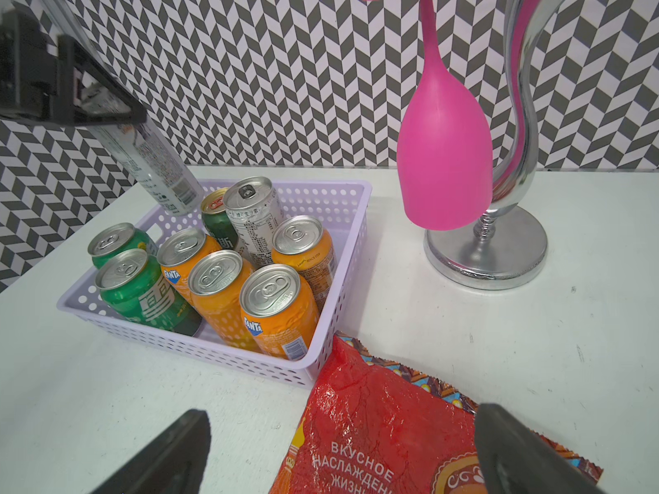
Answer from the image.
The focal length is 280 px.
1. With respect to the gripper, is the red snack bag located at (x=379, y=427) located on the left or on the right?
right
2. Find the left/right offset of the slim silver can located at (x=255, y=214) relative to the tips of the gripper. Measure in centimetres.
left by 7.3 centimetres
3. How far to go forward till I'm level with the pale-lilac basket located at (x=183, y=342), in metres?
0.144 metres
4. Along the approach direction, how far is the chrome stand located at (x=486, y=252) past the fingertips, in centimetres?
24.4 centimetres
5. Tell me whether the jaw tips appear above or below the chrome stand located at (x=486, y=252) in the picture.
below
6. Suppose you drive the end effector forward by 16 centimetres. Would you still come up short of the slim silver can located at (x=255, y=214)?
yes
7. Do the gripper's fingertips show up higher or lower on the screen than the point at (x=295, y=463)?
higher
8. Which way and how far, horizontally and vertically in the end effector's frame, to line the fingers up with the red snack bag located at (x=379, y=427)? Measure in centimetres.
right by 4.2 centimetres and down by 12.7 centimetres
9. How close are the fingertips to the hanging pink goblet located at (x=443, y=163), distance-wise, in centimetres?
19.3 centimetres
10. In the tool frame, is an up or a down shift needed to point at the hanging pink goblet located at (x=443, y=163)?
up
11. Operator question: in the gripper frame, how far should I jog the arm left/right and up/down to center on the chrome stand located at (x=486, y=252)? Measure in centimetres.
right by 19.6 centimetres and down by 5.9 centimetres
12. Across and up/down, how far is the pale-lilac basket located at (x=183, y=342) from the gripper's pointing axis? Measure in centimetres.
left by 14.0 centimetres and down by 10.4 centimetres
